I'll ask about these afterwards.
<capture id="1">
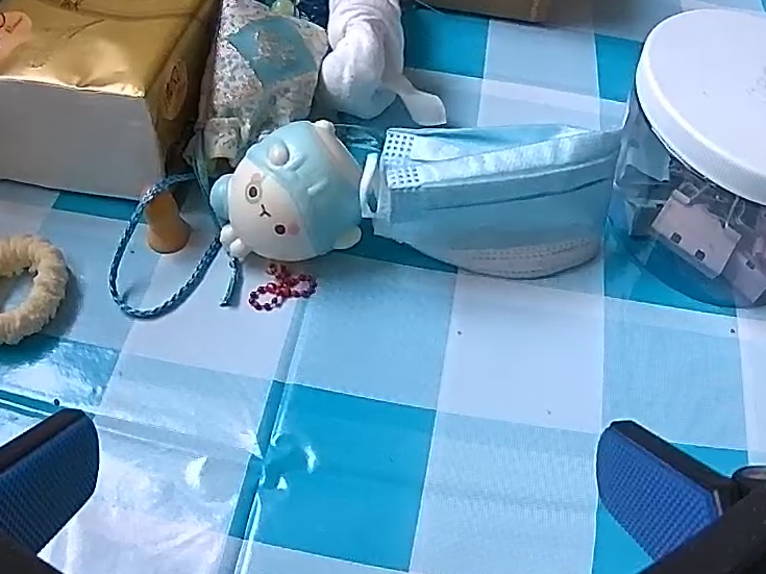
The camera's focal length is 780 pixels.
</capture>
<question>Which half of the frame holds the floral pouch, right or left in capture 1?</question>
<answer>Left</answer>
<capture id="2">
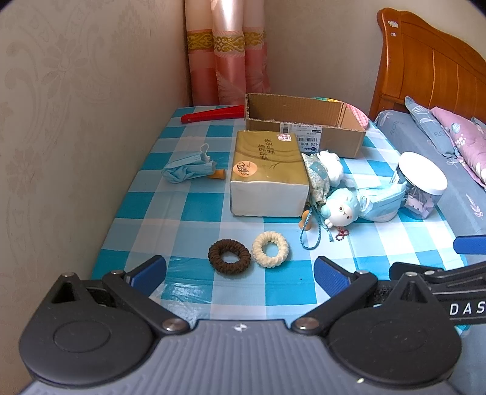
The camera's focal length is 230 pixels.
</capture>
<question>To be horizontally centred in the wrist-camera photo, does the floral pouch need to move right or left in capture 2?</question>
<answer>Left</answer>
